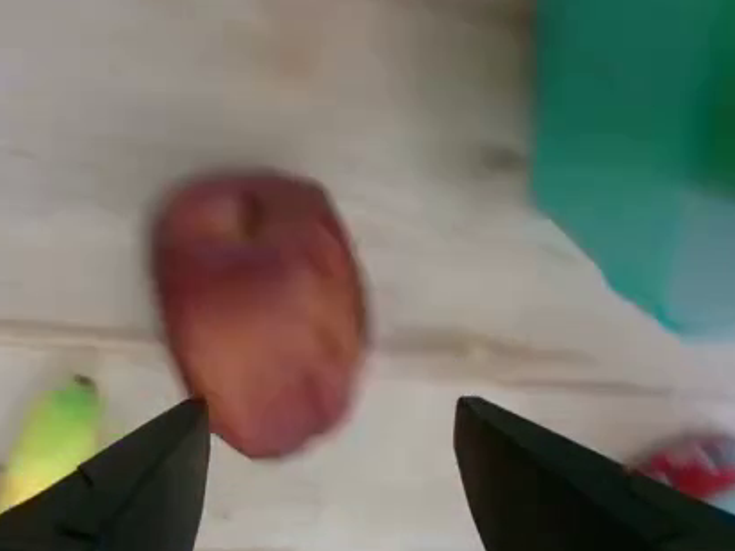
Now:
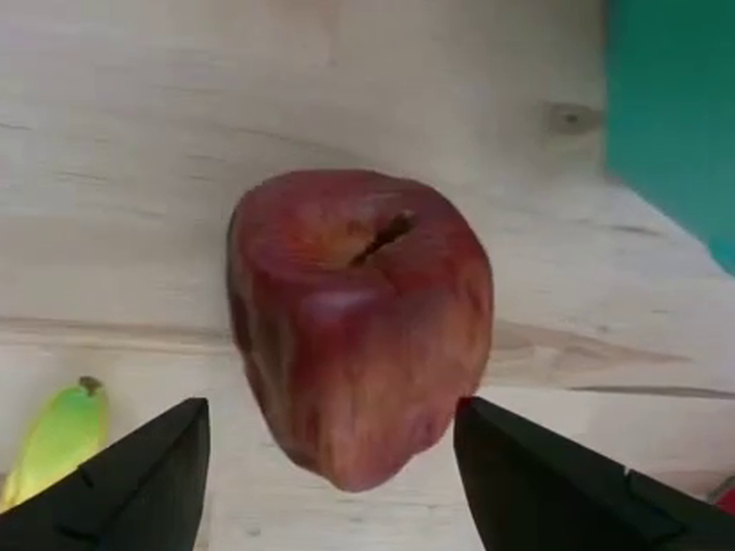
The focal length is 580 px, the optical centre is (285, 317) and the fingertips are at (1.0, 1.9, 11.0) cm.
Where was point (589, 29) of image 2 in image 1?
[518, 84]
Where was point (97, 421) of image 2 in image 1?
[90, 415]
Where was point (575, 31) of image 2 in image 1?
[504, 86]
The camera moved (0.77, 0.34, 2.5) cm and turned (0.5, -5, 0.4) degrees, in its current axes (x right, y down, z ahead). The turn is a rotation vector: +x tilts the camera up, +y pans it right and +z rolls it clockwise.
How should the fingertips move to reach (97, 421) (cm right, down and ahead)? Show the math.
Same point in image 1: (90, 415)
Lens distortion: small
Corrected for the turn = (90, 415) rotated by (-0.5, 5, -0.4) degrees = (145, 419)
Parallax in x = 145 - 97 = 48 px
Pixels from centre = 145 - 285 = -140 px
Depth = (focal length · move right - pixels from centre · move ahead) / parallax = (580 · 0.77 - (-140) · 2.5) / 48 = (446.6 - (-350)) / 48 = 796.6 / 48 = 16.6 cm
Right of the camera = (x - centre x) · depth / focal length = (97 - 285) · 16.6 / 580 = -5.4 cm
Down from the camera = (y - centre y) · depth / focal length = (421 - 317) · 16.6 / 580 = 3.0 cm
Offset = (right, down, depth) - fingertips = (-5.4, 3.0, 16.6) - (1.0, 1.9, 11.0) = (-6.4, 1.1, 5.6) cm
Between the fingers? no
